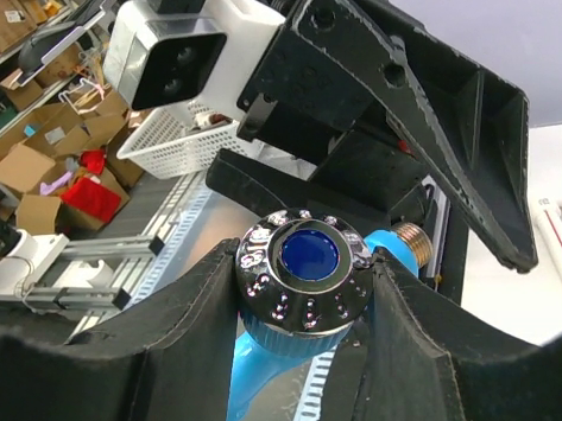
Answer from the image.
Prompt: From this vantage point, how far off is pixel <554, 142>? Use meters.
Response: Roughly 0.624 meters.

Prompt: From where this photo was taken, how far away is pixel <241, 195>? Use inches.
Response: That's 9.1 inches.

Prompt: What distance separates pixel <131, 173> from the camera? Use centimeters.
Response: Looks like 296.7 centimeters.

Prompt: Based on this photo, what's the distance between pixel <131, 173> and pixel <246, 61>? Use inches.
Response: About 114.3 inches.

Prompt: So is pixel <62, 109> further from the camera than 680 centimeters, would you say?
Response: no

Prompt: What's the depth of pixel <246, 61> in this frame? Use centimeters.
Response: About 21.7 centimeters.

